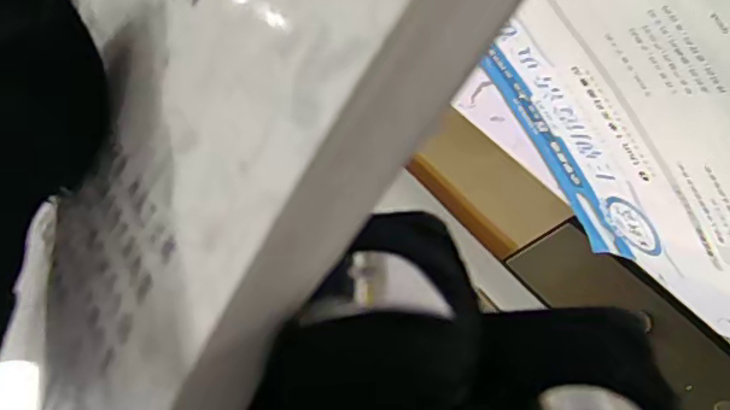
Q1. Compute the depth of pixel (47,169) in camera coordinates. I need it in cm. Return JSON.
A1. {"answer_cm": 7.8}

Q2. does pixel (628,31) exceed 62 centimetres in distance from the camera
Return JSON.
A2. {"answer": false}

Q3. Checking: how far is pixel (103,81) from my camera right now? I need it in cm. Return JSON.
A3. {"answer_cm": 8.9}

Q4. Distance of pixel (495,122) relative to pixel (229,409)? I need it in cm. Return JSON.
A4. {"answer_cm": 44.7}

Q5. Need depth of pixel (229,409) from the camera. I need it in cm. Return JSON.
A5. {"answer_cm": 7.2}

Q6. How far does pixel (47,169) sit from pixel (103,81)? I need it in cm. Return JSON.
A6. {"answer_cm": 1.7}

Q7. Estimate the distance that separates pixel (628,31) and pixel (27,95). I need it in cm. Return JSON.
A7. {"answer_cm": 27.3}

